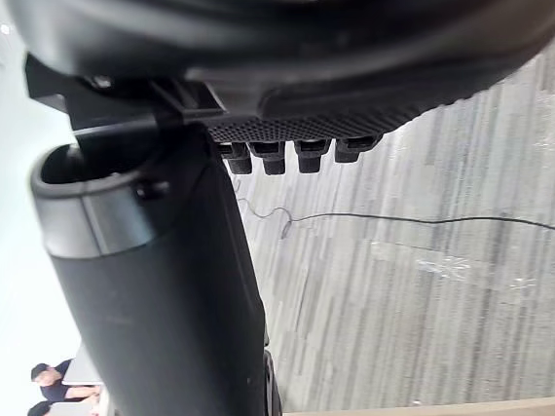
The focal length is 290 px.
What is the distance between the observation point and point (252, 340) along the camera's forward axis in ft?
0.218

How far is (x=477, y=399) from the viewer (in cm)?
66.7

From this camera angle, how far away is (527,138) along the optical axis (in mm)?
703

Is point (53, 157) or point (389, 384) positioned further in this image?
point (389, 384)

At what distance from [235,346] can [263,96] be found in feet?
0.162

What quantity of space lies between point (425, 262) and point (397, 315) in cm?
18.2

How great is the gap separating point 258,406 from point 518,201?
0.845m

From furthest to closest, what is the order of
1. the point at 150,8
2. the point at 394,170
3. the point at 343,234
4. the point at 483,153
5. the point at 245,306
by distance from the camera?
1. the point at 343,234
2. the point at 394,170
3. the point at 483,153
4. the point at 245,306
5. the point at 150,8

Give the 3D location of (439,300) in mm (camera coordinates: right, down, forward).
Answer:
(435, 249, 788)

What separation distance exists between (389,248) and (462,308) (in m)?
0.270

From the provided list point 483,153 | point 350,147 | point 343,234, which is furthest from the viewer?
point 343,234

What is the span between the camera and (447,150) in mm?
871

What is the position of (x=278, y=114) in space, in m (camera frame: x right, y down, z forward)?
(0.000, -0.019, 0.061)

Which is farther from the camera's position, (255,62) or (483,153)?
(483,153)

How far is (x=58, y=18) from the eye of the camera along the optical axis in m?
0.041

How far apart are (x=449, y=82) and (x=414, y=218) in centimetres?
94.5

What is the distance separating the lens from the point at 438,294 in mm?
794

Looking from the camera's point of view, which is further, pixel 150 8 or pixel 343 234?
pixel 343 234

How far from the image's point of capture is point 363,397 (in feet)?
3.046

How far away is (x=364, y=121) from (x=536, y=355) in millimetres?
804

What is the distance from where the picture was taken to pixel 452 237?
0.798 meters

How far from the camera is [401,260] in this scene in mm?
915

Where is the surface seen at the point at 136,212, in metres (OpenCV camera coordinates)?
(-0.021, 0.001, 0.043)
